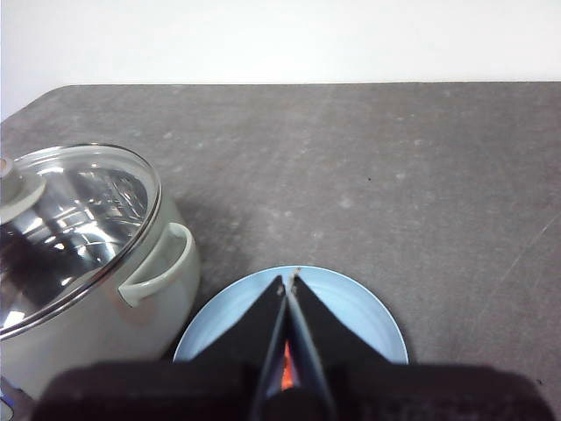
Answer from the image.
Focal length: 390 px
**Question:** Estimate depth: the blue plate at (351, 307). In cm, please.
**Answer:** The blue plate at (351, 307) sits about 38 cm away.

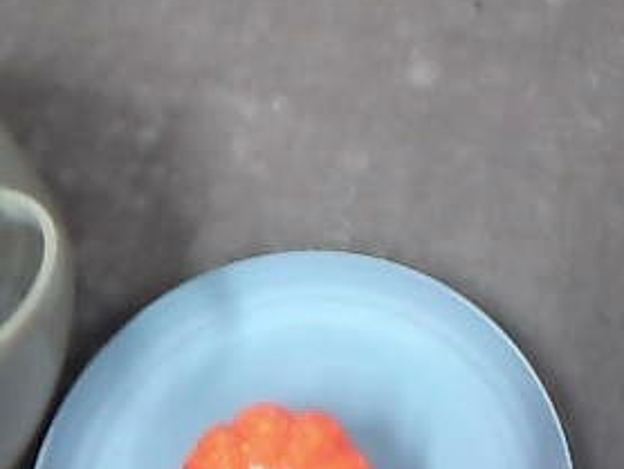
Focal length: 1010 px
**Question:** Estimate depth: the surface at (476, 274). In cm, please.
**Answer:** The surface at (476, 274) sits about 45 cm away.

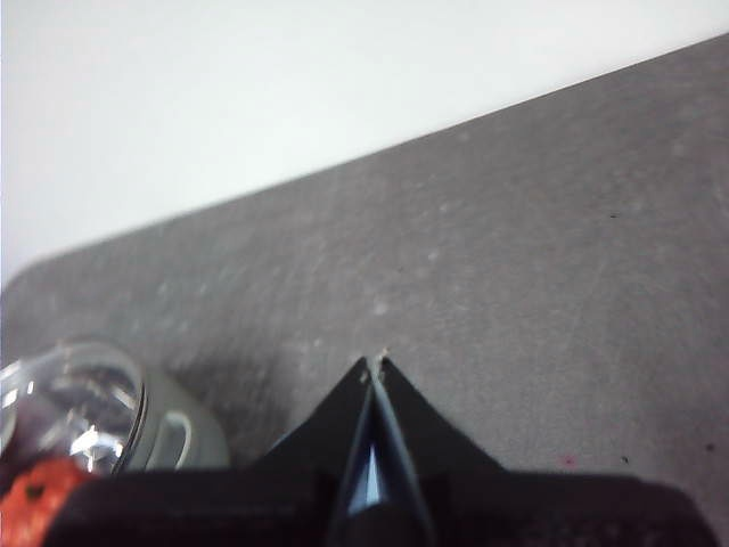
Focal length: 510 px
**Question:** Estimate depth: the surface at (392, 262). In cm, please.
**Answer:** The surface at (392, 262) sits about 59 cm away.

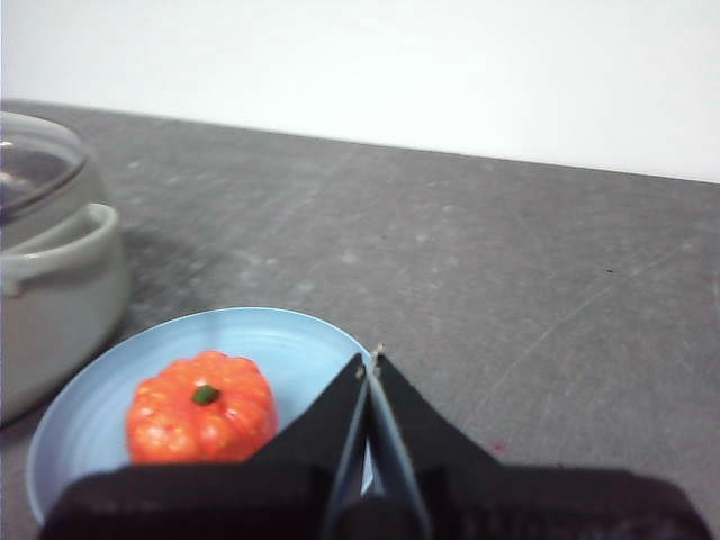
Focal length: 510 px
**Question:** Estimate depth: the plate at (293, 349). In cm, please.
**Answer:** The plate at (293, 349) sits about 37 cm away.

